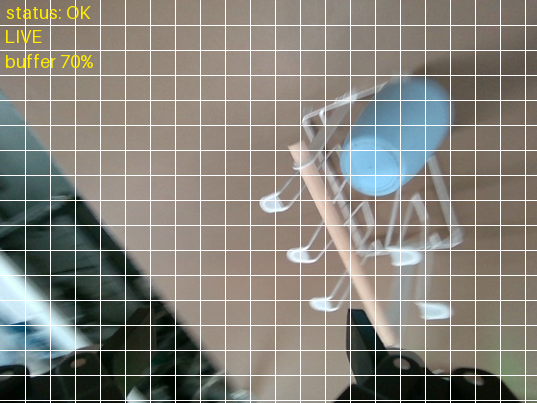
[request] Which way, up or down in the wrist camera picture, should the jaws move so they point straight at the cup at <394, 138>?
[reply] Up.
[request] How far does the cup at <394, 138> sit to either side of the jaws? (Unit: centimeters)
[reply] 10.0 centimetres right.
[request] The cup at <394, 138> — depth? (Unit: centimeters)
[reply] 23.5 centimetres.
